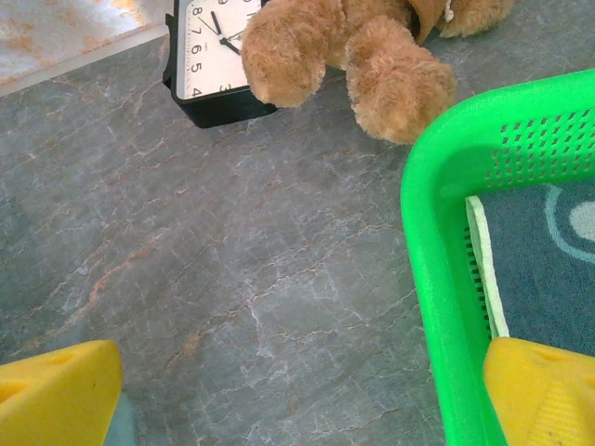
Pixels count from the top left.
The vertical direction in the picture that takes the green basket at x=525, y=134 to the blue-grey towel at x=532, y=231 is down.
Increasing the gripper's distance from the brown teddy bear requires a lateral move to the left.
Direction to move the gripper sideways, toward the blue-grey towel at x=532, y=231: right.
Left/right direction to push the brown teddy bear to the green basket at x=525, y=134: right.
